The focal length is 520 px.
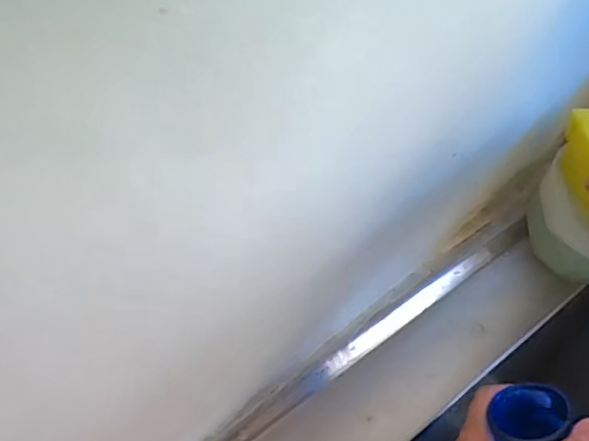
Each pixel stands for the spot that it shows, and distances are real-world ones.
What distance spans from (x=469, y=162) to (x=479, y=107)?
2.25 inches

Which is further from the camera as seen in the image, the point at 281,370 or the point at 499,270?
the point at 499,270

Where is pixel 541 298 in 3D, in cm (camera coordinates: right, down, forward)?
(23.7, 7.5, 48.9)

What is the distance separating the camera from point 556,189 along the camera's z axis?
0.49 meters

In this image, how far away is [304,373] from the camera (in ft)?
1.40

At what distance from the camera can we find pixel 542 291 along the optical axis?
49.5 centimetres

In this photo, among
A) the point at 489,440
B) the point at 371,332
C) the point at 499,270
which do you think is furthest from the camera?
the point at 499,270

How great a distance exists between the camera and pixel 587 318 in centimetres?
63.5

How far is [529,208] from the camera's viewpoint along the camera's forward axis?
0.55m

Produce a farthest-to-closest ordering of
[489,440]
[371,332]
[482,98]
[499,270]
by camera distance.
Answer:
[499,270] > [371,332] > [482,98] > [489,440]

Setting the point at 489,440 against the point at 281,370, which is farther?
the point at 281,370

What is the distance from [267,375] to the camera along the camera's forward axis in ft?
1.30

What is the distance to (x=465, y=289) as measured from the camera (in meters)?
0.49

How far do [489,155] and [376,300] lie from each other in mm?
169

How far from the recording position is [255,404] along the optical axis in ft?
1.33

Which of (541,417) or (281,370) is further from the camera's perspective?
(281,370)

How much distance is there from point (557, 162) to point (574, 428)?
0.28 m

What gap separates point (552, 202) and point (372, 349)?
0.23 m

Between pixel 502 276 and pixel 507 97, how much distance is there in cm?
17.6

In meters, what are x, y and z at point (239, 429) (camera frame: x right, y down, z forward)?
(-0.041, 0.158, 0.401)

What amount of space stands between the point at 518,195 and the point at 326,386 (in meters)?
0.30

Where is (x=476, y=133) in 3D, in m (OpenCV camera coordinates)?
(0.151, -0.072, 0.424)

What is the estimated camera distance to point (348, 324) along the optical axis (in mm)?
446
